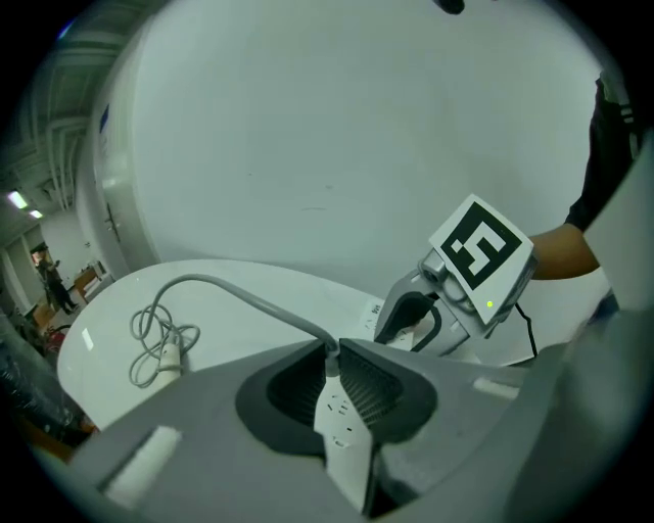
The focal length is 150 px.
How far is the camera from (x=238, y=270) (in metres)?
0.41

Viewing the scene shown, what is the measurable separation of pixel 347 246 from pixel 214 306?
0.34 m

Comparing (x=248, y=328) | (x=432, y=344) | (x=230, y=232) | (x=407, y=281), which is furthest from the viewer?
(x=230, y=232)

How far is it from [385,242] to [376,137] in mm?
234

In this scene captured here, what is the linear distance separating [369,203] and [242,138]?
33.9 cm

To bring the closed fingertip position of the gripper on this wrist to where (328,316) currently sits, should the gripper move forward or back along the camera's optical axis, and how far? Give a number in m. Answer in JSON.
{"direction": "forward", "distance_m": 0.172}

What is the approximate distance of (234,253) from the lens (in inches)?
17.68

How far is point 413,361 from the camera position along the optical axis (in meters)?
0.06

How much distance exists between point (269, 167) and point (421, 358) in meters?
0.41

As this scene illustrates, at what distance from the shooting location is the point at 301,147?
282mm

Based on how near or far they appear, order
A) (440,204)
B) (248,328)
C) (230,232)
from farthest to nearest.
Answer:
(230,232)
(440,204)
(248,328)

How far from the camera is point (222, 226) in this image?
0.41 meters

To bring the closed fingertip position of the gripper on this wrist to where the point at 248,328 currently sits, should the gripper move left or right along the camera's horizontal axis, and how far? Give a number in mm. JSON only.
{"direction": "left", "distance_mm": 153}

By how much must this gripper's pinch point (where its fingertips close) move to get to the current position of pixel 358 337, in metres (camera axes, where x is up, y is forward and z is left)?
(-0.059, 0.101, -0.035)

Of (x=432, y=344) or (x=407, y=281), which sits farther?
(x=407, y=281)

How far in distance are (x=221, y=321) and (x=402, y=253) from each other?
0.43 m

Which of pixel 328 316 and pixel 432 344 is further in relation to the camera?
pixel 328 316

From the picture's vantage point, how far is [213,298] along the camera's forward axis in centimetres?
30.7

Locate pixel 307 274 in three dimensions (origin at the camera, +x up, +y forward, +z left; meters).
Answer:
(-0.033, 0.402, 0.057)

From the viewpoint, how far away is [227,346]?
213 mm

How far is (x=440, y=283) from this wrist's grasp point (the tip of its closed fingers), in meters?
0.11

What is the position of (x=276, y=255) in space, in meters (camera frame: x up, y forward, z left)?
(0.017, 0.427, 0.149)

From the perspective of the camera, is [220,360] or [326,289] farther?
[326,289]

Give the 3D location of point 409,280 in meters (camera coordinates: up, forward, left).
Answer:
(-0.023, 0.178, -0.100)

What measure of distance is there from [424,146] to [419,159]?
0.102ft

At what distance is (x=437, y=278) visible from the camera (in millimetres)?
125

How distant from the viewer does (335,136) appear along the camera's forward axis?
0.862 feet
